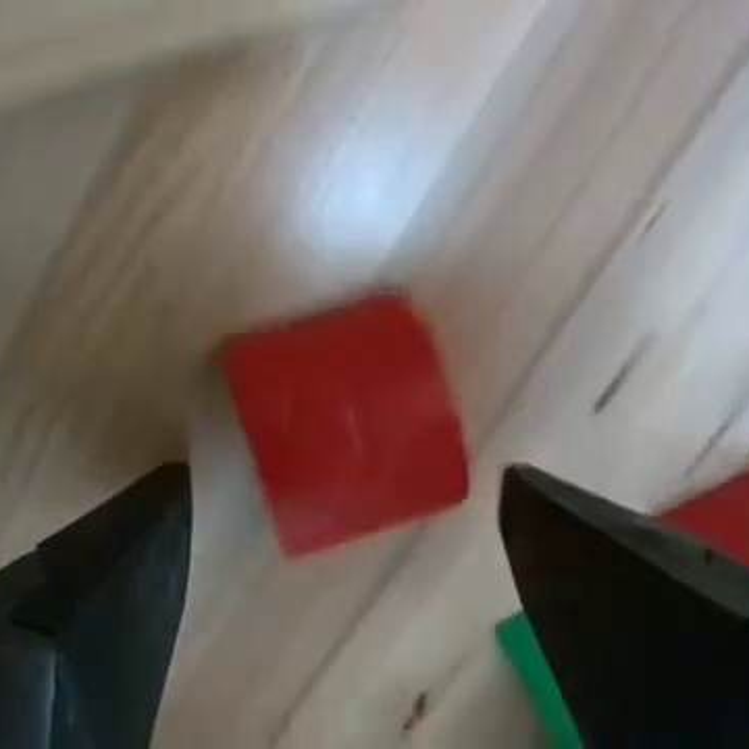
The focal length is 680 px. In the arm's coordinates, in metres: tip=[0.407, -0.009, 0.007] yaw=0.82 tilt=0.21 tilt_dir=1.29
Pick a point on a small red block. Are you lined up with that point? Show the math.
Small red block: at (346, 423)
Spot straight below the gripper: (352, 492)
Offset right in the picture ≈ -0.004 m
Offset up in the picture ≈ 0.014 m
Picture right, in the arm's axes = (cos(yaw), sin(yaw)) = (cos(0.82), sin(0.82)) = (0.682, 0.731)
Picture up, in the arm's axes = (-sin(yaw), cos(yaw)) = (-0.731, 0.682)
Move = offset right × picture right + offset up × picture up = -0.004 × (0.682, 0.731) + 0.014 × (-0.731, 0.682) = (-0.013, 0.007) m
Target = tip + move = (0.407, -0.009) + (-0.013, 0.007) = (0.394, -0.002) m
Length of the move = √((-0.013)² + 0.007²) = 0.015 m
Lined up (within 0.02 m)? 0.015 < 0.02, so yes
